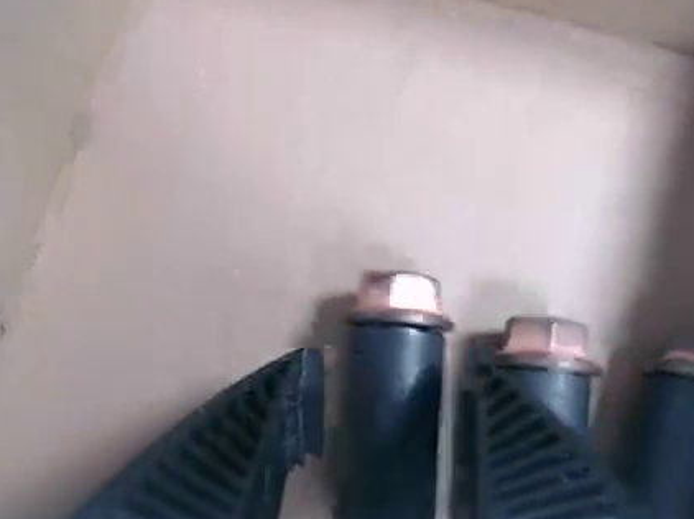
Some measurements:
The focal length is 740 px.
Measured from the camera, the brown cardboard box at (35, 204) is 145 mm away.
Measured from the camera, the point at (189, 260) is 146 mm away.
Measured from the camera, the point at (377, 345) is 125 mm away.
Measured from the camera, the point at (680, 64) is 152 mm away.
